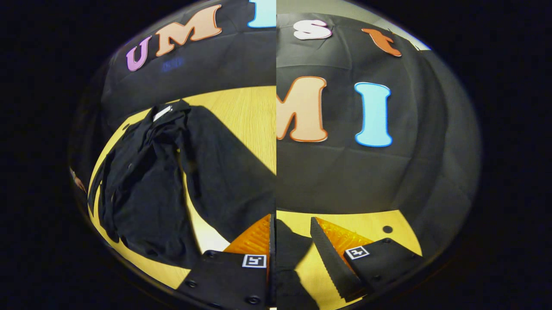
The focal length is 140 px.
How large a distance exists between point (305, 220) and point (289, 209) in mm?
145

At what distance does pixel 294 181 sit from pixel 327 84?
492 mm

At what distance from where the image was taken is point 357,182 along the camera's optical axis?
1.715ft

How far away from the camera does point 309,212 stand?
0.63 metres

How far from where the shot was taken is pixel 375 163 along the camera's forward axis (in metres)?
0.48

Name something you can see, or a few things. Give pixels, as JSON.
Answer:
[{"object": "garment", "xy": [146, 185]}]

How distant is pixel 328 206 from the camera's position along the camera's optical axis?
589mm

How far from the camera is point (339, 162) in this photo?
0.53 meters

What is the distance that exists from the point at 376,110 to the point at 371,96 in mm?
69

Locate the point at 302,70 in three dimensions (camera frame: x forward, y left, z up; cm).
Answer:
(45.5, -12.3, 46.9)

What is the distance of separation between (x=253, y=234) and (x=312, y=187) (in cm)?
53.5

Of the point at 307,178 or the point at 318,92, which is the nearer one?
the point at 318,92

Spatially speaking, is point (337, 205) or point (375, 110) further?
point (337, 205)

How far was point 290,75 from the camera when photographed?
47.8 cm

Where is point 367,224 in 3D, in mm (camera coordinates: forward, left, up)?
(444, -387, -261)

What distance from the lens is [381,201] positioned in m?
0.51

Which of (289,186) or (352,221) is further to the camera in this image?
(289,186)

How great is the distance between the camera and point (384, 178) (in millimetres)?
477
